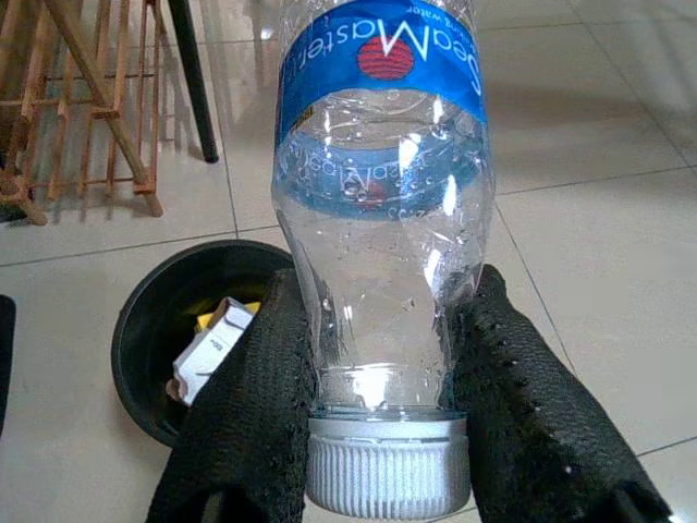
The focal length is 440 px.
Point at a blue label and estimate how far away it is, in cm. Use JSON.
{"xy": [366, 44], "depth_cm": 8.1}
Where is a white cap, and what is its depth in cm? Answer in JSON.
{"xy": [374, 469], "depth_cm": 6.5}
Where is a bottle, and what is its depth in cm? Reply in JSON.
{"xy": [383, 184], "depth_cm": 7.9}
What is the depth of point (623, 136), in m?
1.020
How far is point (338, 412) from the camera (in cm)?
7.0
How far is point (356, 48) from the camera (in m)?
0.081
